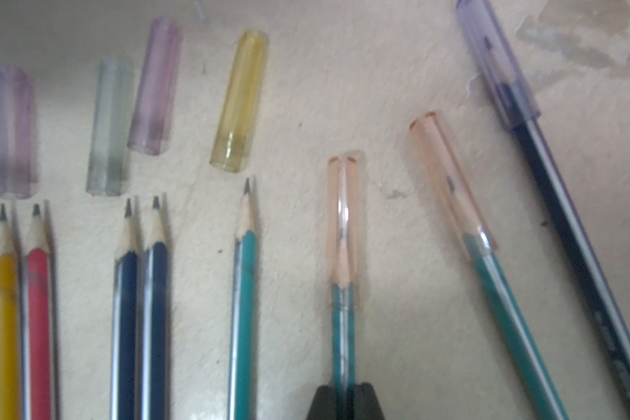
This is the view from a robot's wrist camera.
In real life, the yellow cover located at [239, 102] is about 0.05m long.
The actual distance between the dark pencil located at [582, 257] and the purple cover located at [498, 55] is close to 0.07m.
